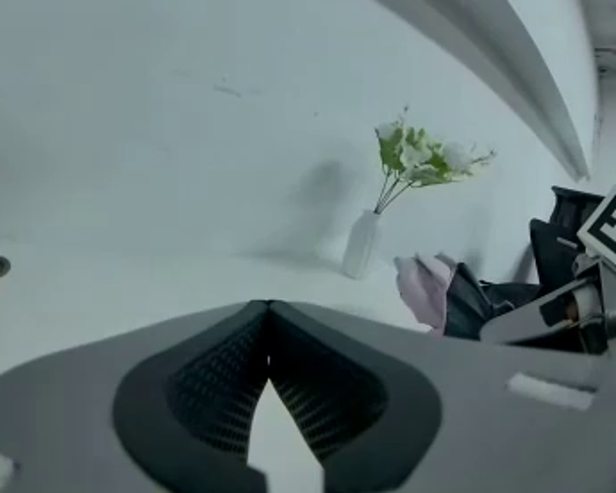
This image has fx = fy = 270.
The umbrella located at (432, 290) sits 29.2 centimeters from the camera.
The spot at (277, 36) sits 35.1 centimeters from the camera.
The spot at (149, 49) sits 26.5 centimeters from the camera.
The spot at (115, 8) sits 21.1 centimeters from the camera.
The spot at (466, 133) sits 74.5 centimeters from the camera.
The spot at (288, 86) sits 40.2 centimeters from the camera.
